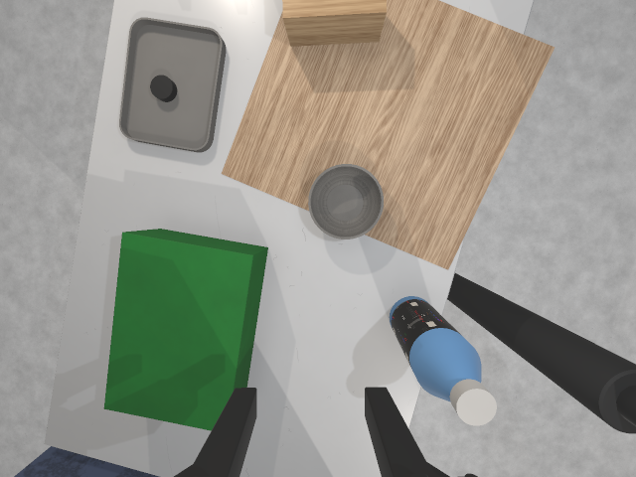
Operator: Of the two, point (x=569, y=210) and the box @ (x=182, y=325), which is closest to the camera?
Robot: box @ (x=182, y=325)
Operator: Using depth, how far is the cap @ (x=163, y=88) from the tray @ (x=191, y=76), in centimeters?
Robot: 4.1
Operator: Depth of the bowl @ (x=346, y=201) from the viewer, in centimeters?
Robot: 40.4
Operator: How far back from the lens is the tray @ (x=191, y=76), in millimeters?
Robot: 404
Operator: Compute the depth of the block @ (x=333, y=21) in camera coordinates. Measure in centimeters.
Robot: 34.4
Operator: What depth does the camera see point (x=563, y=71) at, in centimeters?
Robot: 106.0
